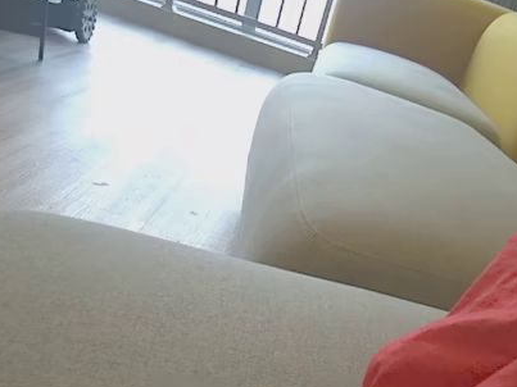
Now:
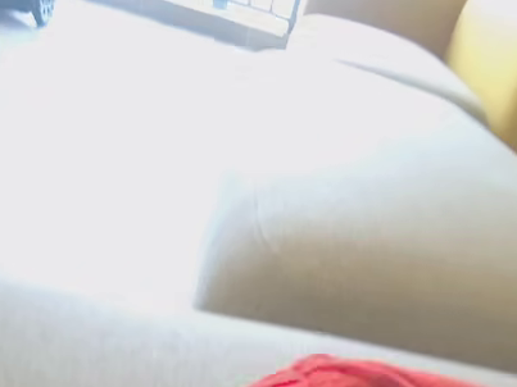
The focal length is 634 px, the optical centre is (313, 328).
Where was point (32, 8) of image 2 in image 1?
[75, 26]
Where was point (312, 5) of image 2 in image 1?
[336, 32]
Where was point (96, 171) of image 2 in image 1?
[138, 174]
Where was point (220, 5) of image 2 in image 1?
[248, 28]
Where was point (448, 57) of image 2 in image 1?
[464, 82]
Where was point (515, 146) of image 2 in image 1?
out of view
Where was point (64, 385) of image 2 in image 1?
[181, 291]
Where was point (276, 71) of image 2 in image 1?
[308, 88]
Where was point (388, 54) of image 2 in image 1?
[408, 78]
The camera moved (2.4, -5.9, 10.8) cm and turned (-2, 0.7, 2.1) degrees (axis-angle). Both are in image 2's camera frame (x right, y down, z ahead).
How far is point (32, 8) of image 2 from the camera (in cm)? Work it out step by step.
Same point in image 1: (75, 26)
Lens distortion: too large to triangulate
Depth by eye: about 231.4 cm
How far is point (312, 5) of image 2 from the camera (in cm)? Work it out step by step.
Same point in image 1: (336, 32)
Lens distortion: small
Without the rotation = (336, 32) rotated by (2, -0.7, -2.1) degrees = (317, 4)
Disparity in x = 317 - 312 = 5 px, too small to triangulate
Depth by eye: about 246.6 cm
